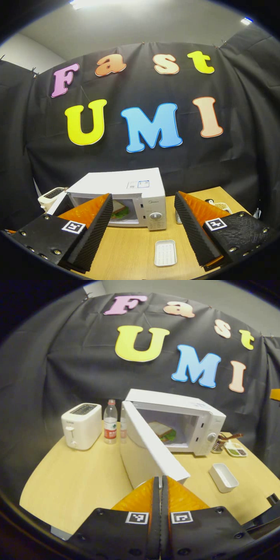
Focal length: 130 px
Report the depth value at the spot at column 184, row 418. 66.6 cm.
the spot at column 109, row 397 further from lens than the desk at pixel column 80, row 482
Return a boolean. True
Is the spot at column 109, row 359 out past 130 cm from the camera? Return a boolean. False
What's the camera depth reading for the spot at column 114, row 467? 46.5 cm.
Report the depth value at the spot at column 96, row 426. 62.1 cm.
